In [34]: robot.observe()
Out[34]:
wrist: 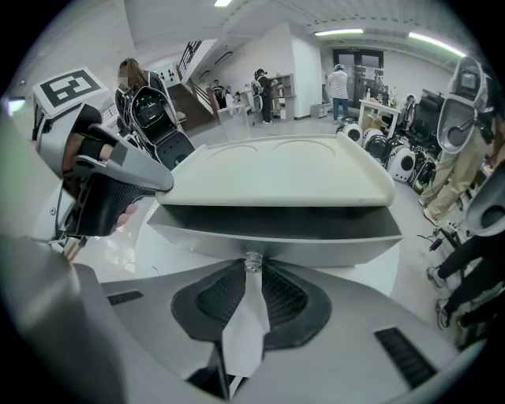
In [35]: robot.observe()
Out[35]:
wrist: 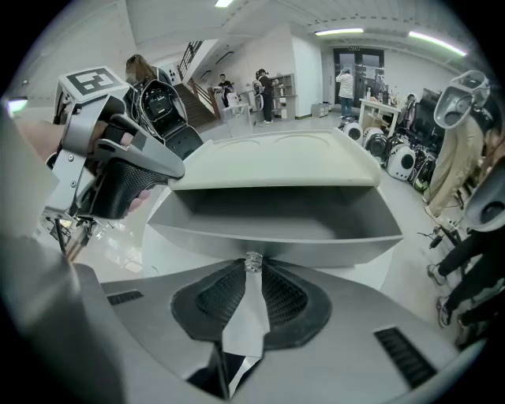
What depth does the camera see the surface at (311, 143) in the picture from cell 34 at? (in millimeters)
150 millimetres from the camera.
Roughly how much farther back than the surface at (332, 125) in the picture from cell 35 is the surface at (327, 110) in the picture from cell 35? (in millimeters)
by 790 millimetres
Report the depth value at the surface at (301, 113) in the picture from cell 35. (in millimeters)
Around 3118 millimetres.
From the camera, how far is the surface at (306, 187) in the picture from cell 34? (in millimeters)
I'd say 97 millimetres.
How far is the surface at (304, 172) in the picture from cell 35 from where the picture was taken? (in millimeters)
Close to 109 millimetres.
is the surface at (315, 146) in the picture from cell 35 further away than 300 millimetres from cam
No.
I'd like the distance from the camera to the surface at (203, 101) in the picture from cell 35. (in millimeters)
The depth is 4275 millimetres.
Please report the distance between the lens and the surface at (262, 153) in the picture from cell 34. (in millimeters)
That's 150 millimetres.
